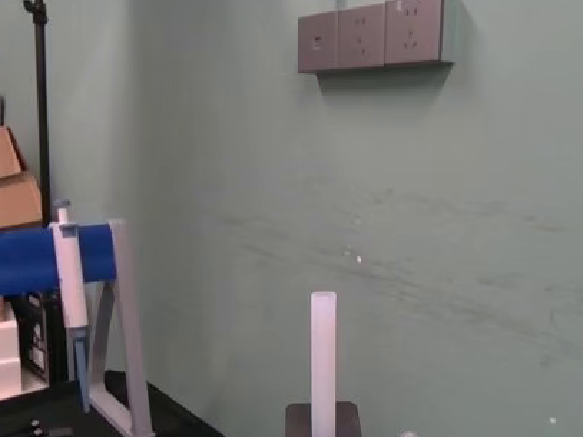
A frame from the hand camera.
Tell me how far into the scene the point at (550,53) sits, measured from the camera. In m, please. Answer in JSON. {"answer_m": 0.641}
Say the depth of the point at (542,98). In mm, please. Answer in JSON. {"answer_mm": 654}
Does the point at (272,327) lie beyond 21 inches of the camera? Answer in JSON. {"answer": true}
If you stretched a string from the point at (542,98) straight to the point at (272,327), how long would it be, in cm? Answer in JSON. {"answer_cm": 62.3}
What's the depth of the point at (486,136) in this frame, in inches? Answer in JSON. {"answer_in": 27.9}
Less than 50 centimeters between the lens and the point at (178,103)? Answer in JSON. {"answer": false}
